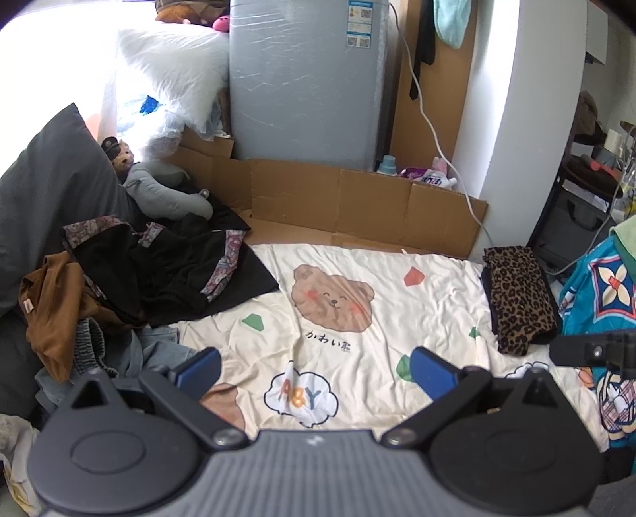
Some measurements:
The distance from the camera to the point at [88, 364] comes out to 38.4 centimetres.
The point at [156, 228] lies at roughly 60.8 centimetres from the camera.
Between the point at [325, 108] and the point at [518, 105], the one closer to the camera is the point at [518, 105].
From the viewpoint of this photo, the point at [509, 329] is 60.3 centimetres away.
